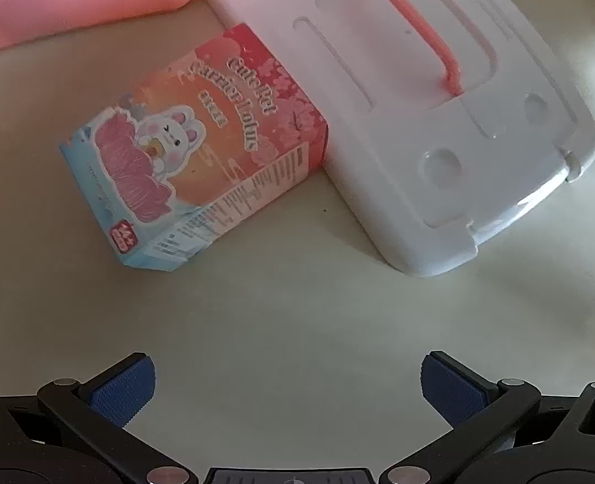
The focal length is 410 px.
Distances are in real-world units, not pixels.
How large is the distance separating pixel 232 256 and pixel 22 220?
15.4 centimetres

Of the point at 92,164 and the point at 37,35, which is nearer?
the point at 92,164

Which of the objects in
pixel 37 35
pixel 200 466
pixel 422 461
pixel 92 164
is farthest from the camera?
pixel 37 35

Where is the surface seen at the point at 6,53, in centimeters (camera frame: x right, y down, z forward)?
(-24.2, -16.2, 25.2)

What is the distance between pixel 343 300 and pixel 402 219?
0.06 metres

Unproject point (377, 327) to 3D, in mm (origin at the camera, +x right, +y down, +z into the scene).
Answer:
(46, 49, 231)

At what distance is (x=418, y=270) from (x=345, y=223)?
0.05 m

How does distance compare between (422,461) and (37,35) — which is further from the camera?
(37,35)

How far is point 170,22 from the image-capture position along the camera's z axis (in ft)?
0.82

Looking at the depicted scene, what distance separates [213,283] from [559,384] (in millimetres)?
239

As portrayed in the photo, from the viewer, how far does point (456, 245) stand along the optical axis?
21.7 cm

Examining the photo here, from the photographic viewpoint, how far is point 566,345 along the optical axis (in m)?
0.23

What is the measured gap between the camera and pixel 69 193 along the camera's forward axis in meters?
0.24

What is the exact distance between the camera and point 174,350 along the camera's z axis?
9.03 inches

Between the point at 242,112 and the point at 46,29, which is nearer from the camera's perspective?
the point at 242,112

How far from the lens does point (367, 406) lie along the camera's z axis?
226 mm

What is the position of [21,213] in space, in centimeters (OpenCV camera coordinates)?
(-19.2, -2.2, 23.8)

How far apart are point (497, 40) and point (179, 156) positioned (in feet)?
0.73

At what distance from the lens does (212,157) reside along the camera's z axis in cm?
16.9

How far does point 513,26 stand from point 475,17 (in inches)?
1.21

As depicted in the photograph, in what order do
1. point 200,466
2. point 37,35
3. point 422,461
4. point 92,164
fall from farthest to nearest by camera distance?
point 37,35 > point 200,466 > point 92,164 > point 422,461

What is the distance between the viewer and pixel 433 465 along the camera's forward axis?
2.34 inches

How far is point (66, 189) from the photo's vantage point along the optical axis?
0.24 metres
